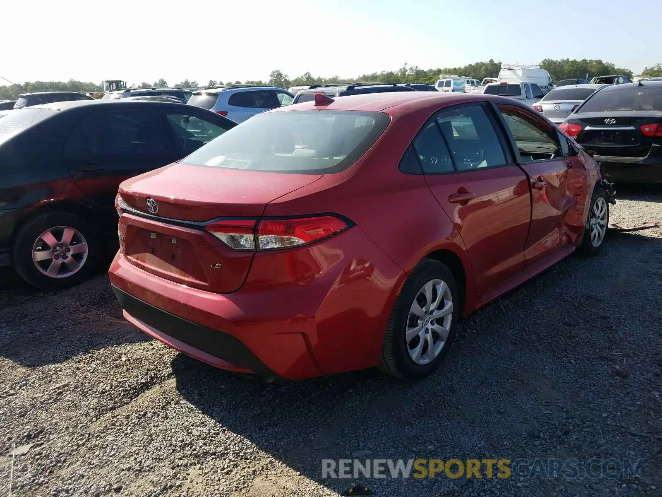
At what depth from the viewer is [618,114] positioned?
761 cm

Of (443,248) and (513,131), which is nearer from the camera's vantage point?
(443,248)

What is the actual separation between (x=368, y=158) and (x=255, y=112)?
1119 cm

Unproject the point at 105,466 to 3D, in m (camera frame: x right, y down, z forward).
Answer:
(-1.10, 1.06, 2.55)

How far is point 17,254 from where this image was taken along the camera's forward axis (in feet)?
14.9

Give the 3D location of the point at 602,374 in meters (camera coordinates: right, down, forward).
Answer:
(1.65, 0.76, 3.19)

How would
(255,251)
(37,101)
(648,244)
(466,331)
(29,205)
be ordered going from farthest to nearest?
(37,101), (648,244), (29,205), (466,331), (255,251)

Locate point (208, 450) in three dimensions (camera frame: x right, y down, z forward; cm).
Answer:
(-62, 101, 264)

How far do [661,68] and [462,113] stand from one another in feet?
243

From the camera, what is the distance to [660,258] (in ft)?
16.7

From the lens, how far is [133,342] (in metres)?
3.77

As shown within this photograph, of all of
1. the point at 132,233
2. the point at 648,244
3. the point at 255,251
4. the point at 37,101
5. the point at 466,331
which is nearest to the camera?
the point at 255,251

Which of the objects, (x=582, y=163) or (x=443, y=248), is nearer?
(x=443, y=248)

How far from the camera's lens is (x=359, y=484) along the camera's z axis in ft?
7.89

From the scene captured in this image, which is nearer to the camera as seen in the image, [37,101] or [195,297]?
[195,297]

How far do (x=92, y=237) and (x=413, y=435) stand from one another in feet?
11.9

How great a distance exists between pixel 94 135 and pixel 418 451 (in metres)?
4.29

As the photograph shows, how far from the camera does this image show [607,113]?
7.80 m

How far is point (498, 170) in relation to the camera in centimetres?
365

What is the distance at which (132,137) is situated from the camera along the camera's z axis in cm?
540

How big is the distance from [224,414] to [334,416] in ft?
2.00

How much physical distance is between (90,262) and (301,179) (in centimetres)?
310

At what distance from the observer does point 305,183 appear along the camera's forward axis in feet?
8.73
